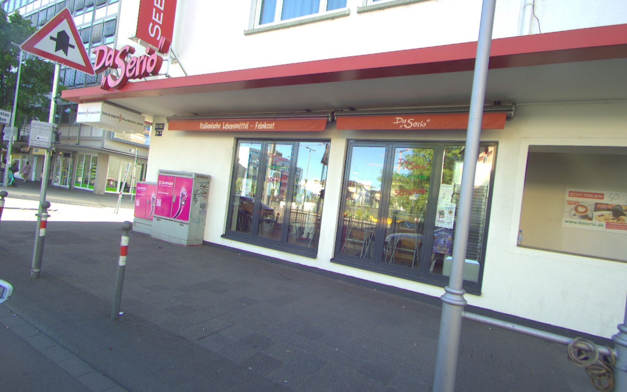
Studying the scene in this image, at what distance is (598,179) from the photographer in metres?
6.07

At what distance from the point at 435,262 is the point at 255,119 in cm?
468

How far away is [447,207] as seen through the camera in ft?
18.2

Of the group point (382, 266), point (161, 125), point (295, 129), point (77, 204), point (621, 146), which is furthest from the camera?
point (77, 204)

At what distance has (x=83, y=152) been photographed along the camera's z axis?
25.4 metres

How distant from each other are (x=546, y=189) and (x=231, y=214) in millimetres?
6887

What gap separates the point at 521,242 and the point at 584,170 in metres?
2.64

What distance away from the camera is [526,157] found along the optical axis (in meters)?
4.95

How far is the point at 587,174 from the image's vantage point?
20.2 feet

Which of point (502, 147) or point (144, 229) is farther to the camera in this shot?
point (144, 229)

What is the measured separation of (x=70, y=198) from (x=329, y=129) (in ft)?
61.5

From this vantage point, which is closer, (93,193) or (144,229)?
(144,229)

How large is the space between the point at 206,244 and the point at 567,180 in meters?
8.01

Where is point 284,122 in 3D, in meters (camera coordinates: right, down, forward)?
(-0.63, -1.64, 6.71)

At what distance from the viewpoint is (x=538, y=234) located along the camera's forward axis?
21.2 ft

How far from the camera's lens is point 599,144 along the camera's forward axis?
4.52 meters

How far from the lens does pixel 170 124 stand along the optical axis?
8.51 meters

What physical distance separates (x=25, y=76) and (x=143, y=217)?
858 inches

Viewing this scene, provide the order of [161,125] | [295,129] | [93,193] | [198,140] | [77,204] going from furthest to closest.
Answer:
[93,193]
[77,204]
[161,125]
[198,140]
[295,129]

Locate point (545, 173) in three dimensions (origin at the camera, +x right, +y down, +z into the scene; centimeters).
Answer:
(464, -60, 648)

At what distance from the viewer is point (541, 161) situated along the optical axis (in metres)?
6.50

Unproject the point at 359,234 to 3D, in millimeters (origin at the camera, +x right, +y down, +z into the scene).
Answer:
(944, 612, 6832)
